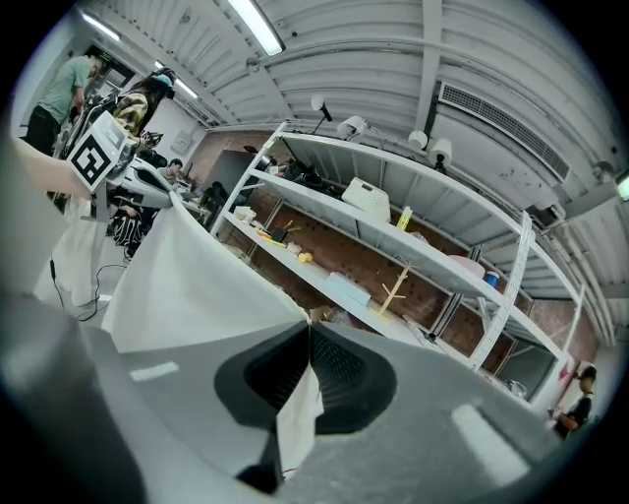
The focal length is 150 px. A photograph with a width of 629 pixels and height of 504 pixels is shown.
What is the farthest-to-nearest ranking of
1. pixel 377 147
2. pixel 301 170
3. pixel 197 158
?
pixel 197 158 → pixel 377 147 → pixel 301 170

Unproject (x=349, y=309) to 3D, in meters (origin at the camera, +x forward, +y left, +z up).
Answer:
(0.670, -0.181, -0.291)

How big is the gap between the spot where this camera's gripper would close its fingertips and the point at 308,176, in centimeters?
87.6

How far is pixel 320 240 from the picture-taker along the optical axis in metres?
1.47

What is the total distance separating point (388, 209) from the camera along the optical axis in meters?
0.80

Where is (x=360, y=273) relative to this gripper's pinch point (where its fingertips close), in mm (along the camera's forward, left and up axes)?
(1179, -443, -165)

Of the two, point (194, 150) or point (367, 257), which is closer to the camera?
point (367, 257)

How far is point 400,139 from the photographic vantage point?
1.19m

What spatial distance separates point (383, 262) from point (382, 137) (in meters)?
1.30

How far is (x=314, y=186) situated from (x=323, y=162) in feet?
1.86

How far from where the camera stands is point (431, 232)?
3.635ft

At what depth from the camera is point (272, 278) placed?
5.220 feet

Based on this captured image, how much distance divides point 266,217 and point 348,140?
4.026ft

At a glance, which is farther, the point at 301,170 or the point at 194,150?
the point at 194,150

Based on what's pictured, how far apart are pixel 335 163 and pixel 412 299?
4.361ft

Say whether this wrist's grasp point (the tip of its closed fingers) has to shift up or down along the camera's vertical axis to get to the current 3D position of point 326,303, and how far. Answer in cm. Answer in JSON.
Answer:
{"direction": "down", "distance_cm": 46.2}

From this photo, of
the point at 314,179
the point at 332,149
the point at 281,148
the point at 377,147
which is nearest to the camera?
the point at 314,179

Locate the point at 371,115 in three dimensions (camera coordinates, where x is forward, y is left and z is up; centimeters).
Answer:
(134.7, -72.2, 159.1)

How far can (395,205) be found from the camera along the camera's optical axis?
119.5cm

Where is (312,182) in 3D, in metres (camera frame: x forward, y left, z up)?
(0.825, -0.003, 0.387)

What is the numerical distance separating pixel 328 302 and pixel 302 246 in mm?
617

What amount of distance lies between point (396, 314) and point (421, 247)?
2.640 ft

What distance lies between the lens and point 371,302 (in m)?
1.01

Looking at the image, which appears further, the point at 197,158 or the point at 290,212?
the point at 197,158

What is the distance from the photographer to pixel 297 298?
145.3 centimetres

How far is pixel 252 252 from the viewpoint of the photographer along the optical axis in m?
1.68

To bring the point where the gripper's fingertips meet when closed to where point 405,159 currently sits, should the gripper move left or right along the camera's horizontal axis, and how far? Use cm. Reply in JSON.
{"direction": "right", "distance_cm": 53.5}
